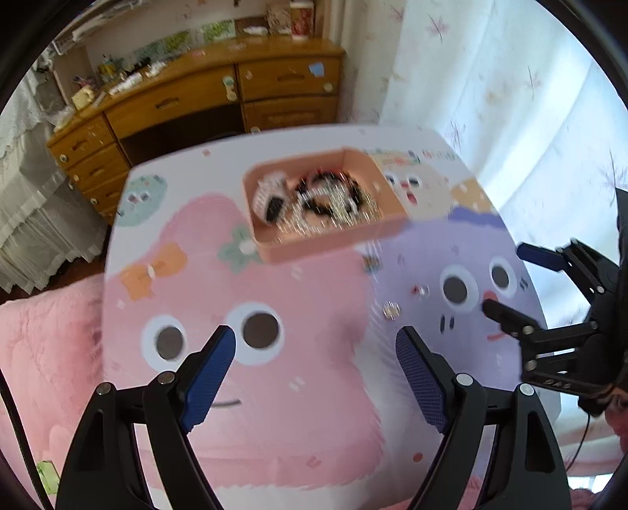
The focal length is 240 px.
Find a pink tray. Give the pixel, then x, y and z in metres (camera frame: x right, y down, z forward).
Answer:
(334, 243), at (0.025, -0.026, 0.280)

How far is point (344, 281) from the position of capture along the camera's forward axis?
0.910ft

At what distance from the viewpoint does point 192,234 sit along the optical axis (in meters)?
0.30

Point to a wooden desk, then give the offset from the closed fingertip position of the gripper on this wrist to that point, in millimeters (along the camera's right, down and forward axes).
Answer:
(220, 90), offset (-295, -598, 454)

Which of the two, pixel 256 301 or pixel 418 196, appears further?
pixel 418 196

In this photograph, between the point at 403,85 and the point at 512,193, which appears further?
the point at 403,85

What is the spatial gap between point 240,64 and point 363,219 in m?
0.65

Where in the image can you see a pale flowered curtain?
(491, 79)

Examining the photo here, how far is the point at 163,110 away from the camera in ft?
1.87

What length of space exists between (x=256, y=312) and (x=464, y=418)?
0.765 feet

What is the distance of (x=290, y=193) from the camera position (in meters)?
0.32

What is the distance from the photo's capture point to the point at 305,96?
0.68 meters

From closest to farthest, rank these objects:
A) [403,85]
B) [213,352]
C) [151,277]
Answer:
[213,352], [151,277], [403,85]

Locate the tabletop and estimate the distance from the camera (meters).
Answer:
(314, 424), 0.209 meters

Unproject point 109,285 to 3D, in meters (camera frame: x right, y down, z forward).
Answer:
(-0.294, 0.027, 0.258)

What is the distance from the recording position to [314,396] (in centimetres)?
22.2

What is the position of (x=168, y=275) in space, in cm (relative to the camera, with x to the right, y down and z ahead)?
(-18.4, 1.2, 27.1)

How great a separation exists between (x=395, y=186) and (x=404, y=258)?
12.6 centimetres

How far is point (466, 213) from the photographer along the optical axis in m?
0.34

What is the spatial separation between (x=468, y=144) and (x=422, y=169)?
0.458 feet

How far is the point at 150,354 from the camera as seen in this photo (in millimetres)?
227
